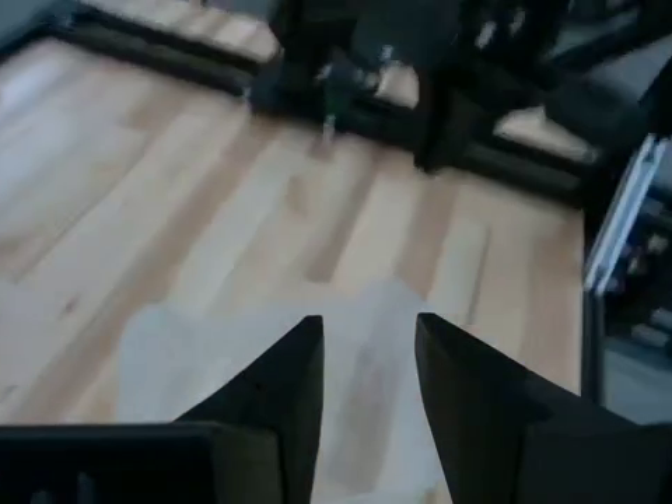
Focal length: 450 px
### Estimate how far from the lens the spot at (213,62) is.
60.1cm

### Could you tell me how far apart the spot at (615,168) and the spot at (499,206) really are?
12.0cm

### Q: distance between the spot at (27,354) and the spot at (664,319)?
70.2cm

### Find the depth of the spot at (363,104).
56.3cm

